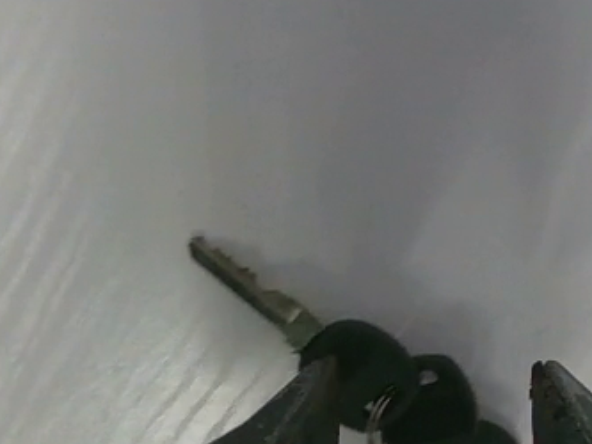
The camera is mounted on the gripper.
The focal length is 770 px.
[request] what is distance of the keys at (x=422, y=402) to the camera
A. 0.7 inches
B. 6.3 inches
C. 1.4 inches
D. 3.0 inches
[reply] B
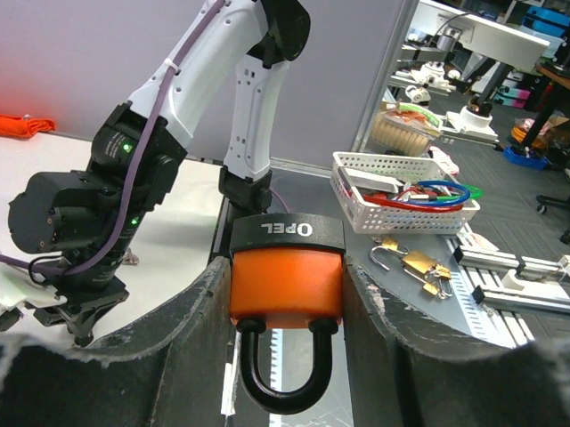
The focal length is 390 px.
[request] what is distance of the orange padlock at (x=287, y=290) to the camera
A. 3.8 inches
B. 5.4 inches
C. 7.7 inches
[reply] B
